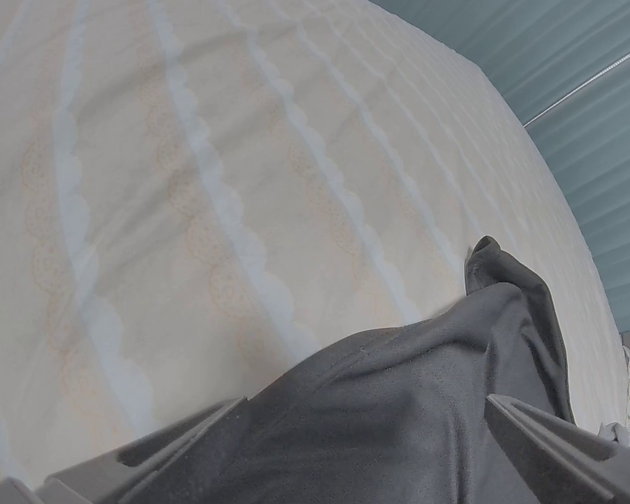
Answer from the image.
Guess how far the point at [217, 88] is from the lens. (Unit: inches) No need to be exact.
6
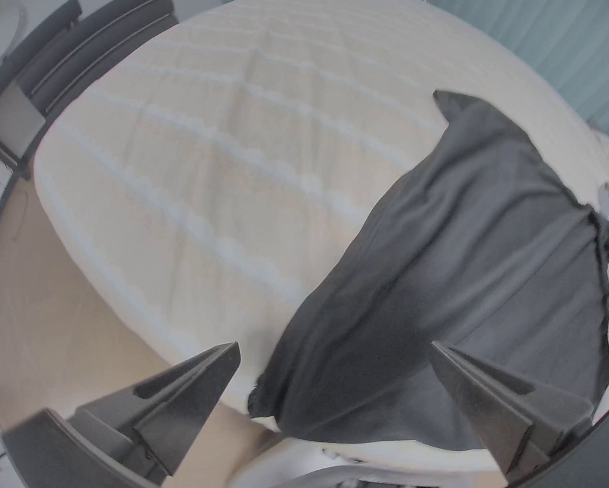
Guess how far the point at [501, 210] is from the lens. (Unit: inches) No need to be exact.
6
